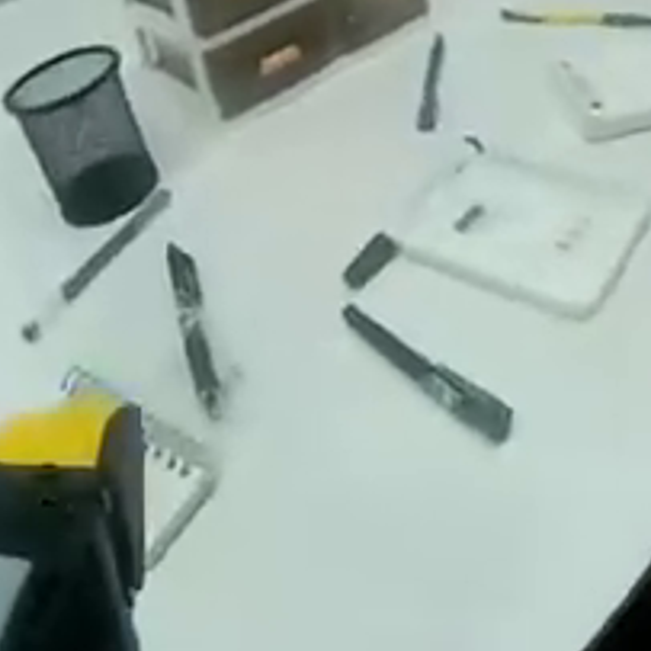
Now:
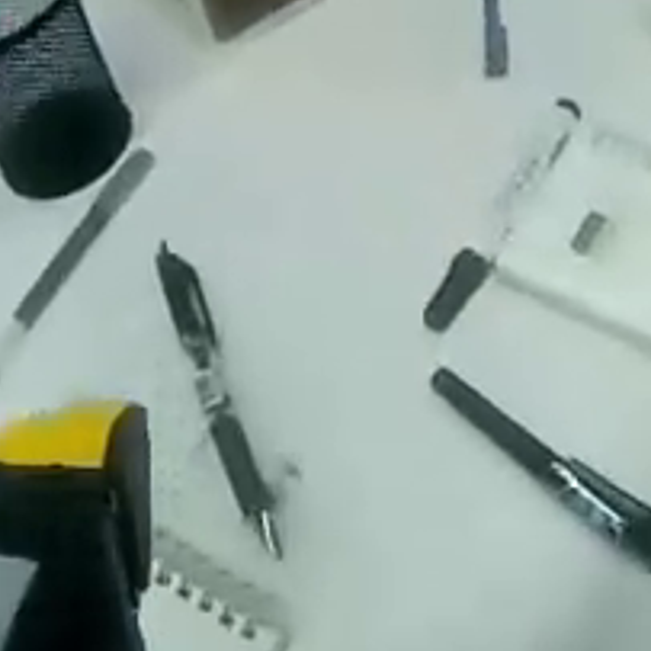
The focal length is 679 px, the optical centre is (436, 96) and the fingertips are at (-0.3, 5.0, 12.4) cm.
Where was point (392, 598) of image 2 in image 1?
[295, 451]
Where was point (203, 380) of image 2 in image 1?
[185, 315]
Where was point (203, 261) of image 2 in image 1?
[197, 252]
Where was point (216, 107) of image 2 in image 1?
[220, 163]
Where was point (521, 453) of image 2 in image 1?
[402, 362]
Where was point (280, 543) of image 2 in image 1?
[220, 415]
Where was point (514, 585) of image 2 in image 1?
[390, 448]
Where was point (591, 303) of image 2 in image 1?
[469, 265]
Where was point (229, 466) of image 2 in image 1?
[193, 368]
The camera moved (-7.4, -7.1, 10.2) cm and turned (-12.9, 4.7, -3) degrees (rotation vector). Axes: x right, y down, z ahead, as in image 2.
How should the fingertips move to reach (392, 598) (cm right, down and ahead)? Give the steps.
Match in image 1: (295, 451)
Lens distortion: too large to triangulate
Depth: about 17.2 cm
Right of the camera: about -1.4 cm
Down from the camera: about 15.9 cm
From the fingertips = (right, down, depth) - fingertips = (-1.4, 15.9, 17.2) - (-0.3, 5.0, 12.4) = (-1.1, 10.9, 4.8) cm
If I closed now, would that point be between the fingertips? no
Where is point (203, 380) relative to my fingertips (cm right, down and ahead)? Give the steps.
Match in image 1: (185, 315)
Lens distortion: noticeable, but triangulation still works here
Without the rotation = (185, 315) rotated by (12.9, -4.7, 3) degrees = (125, 145)
Shift in y = 145 - 380 = -235 px
Pixels from centre = 145 - 96 = 49 px
Depth = (focal length * move down - pixels from centre * move ahead) / shift = (679 * (-7.1) - 49 * 10.2) / (-235) = (-4820.9 - 499.8) / (-235) = -5320.7 / (-235) = 22.6 cm
Right of the camera: about -8.7 cm
Down from the camera: about 10.5 cm
From the fingertips = (right, down, depth) - fingertips = (-8.7, 10.5, 22.6) - (-0.3, 5.0, 12.4) = (-8.4, 5.5, 10.2) cm
If I closed now, would that point be between the fingertips? no
